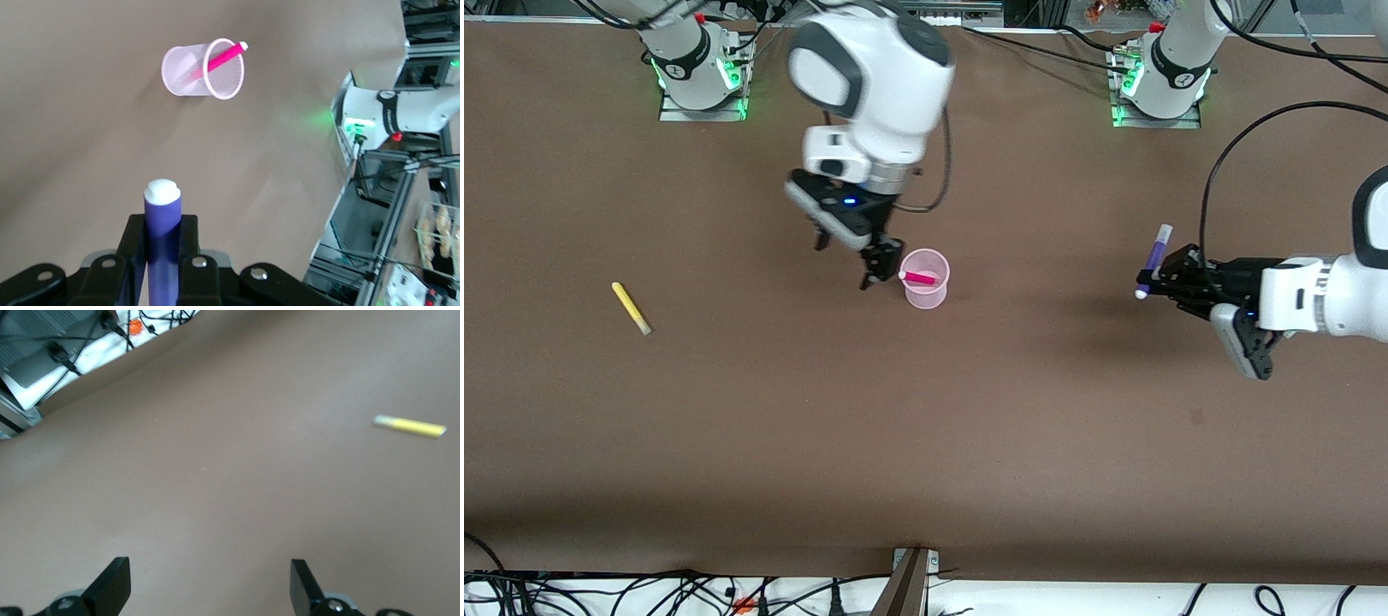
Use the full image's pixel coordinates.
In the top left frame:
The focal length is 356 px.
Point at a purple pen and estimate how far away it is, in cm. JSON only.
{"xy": [161, 230], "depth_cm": 14.6}
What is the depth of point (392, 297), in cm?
119.2
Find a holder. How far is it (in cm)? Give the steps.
Position in the image: (187, 72)
Endpoints: (162, 64), (244, 70)
Apparent span = √((244 - 162)² + (70 - 64)²) = 82 px
Physical span ≈ 13.2 cm
Distance from the camera = focal length × physical span / apparent span = 356 × 13.2 / 82 = 57.3 cm
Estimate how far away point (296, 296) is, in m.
0.098
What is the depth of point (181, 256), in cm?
12.6
